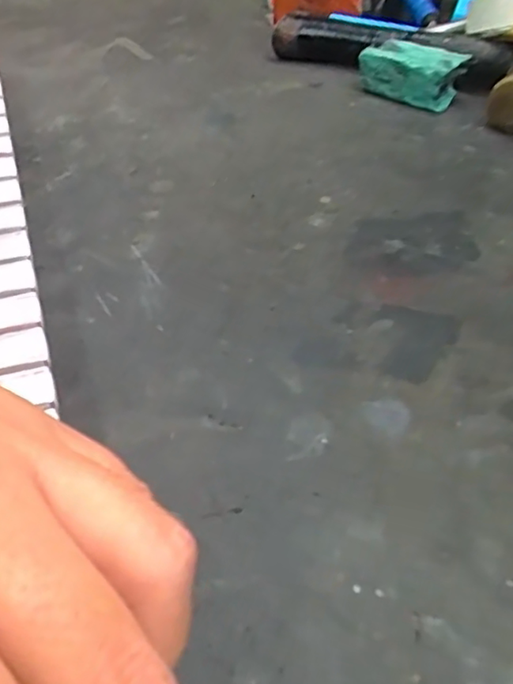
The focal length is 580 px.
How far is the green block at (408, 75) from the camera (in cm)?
35.7
